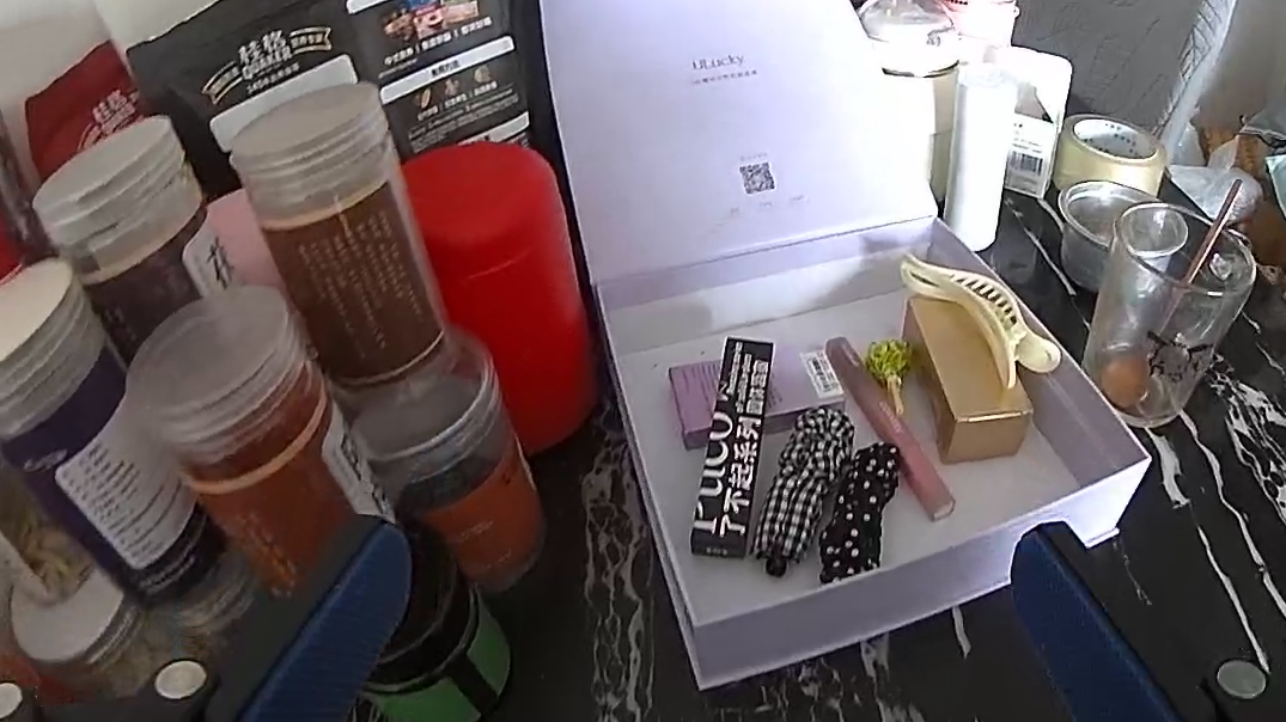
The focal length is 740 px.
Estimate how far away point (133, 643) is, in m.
0.209
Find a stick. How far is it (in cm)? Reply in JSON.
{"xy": [1216, 232], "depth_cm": 34.3}
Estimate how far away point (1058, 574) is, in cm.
9.2
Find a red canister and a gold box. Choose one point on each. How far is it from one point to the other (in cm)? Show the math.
Red canister: pixel (492, 289), depth ≈ 32.4 cm
Gold box: pixel (964, 385), depth ≈ 36.1 cm
Gap across the image ≈ 23.6 cm
Depth gap = 36.1 − 32.4 = 3.7 cm
Total distance = √(gap across the image² + depth gap²) = √(23.6² + 3.7²) = 23.9 cm
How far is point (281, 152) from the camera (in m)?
0.207
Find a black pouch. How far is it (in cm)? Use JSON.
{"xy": [372, 50], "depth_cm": 35.4}
